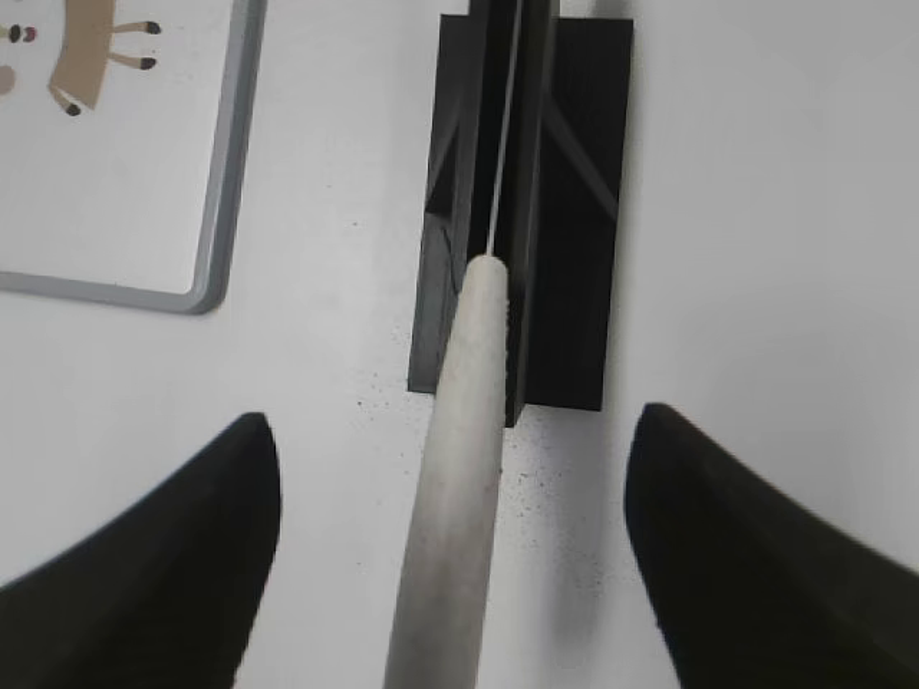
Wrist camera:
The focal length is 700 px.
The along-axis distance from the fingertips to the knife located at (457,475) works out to 0.016 meters.
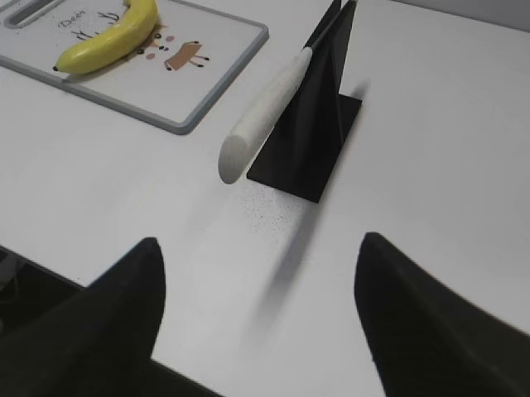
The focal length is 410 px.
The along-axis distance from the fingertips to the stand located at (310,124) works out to 0.261 meters.
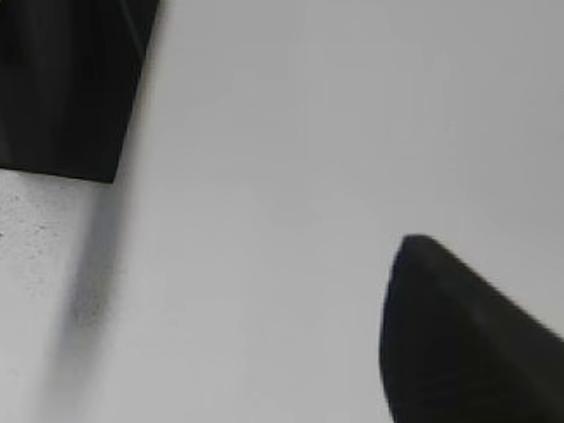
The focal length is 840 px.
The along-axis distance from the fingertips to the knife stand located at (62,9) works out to 0.262 meters.
